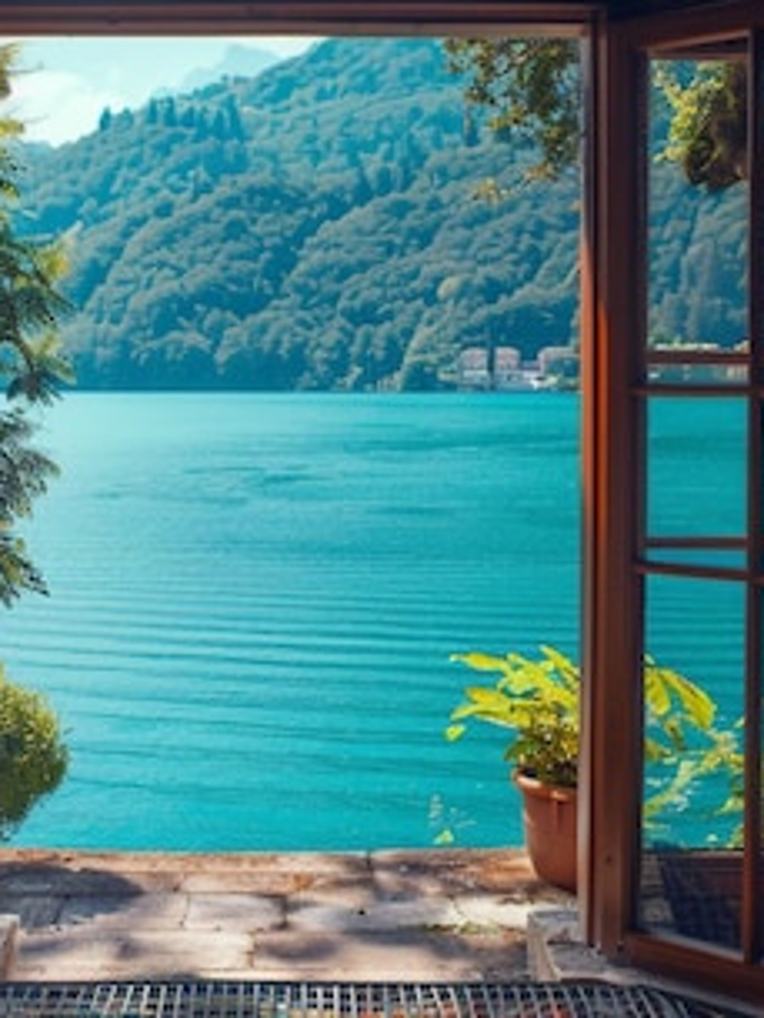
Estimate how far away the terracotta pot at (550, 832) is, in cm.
406.2
